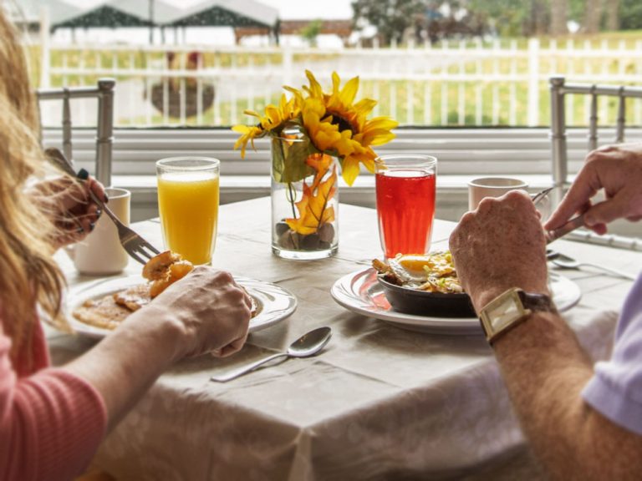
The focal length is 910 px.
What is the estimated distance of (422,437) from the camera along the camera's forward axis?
90 centimetres

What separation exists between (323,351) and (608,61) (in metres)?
2.95

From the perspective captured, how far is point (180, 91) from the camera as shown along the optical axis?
3643 millimetres

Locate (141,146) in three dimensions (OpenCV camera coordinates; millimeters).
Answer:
(-635, -333, 3225)

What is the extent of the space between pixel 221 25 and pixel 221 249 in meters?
2.17

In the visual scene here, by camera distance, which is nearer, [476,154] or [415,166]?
[415,166]

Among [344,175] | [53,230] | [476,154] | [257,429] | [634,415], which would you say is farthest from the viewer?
[476,154]

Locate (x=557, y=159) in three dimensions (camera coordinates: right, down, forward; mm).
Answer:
(576, -196, 2215)

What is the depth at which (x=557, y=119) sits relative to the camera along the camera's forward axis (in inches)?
84.8

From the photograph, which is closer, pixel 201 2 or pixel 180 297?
pixel 180 297

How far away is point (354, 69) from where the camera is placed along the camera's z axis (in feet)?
11.9

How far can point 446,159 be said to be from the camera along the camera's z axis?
10.4ft

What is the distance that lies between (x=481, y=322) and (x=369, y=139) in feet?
1.63

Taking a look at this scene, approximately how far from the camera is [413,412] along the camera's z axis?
882 mm

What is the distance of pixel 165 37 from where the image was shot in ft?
11.5

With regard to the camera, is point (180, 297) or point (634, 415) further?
point (180, 297)

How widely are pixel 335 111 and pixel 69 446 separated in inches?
29.6

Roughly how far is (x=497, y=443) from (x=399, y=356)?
149mm

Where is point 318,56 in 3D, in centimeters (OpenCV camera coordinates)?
(-1, -72, 356)

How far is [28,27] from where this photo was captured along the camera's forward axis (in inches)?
31.2

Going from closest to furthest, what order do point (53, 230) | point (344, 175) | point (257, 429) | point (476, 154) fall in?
1. point (257, 429)
2. point (53, 230)
3. point (344, 175)
4. point (476, 154)

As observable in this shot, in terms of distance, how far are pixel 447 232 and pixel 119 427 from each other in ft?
2.72

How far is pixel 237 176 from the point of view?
316cm
